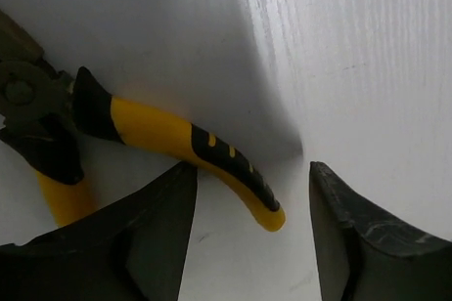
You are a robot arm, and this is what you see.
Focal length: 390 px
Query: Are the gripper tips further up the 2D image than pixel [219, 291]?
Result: Yes
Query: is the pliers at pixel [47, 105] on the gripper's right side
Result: No
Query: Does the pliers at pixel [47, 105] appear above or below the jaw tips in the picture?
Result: Above
